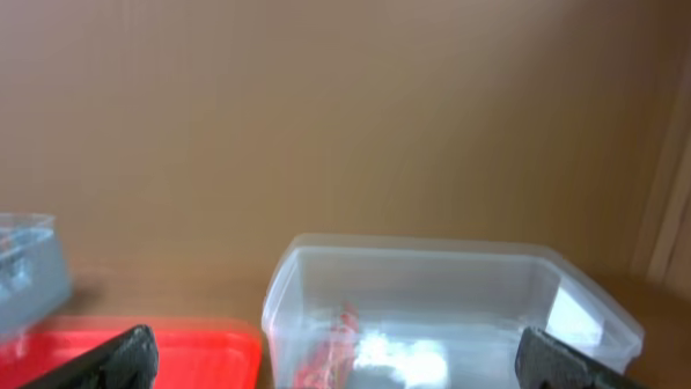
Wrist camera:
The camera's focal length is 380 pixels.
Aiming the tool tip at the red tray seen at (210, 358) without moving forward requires 14 cm to the left and 26 cm down.
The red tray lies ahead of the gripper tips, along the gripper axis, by 24 cm.
